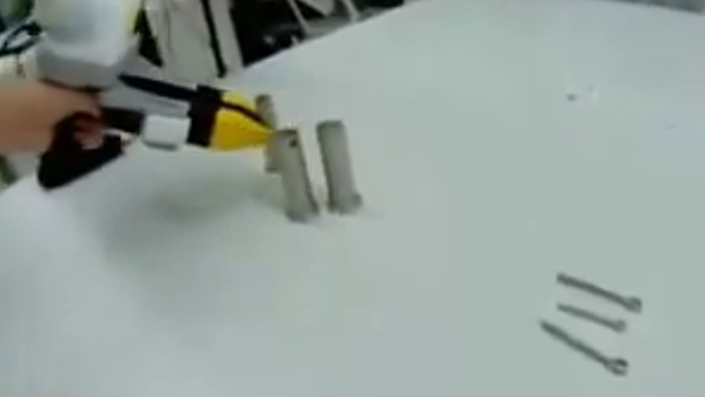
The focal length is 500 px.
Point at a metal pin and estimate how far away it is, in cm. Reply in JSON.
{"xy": [346, 199], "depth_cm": 35.8}
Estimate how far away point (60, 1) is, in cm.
28.1
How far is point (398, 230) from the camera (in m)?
0.329
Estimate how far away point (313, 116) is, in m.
0.530
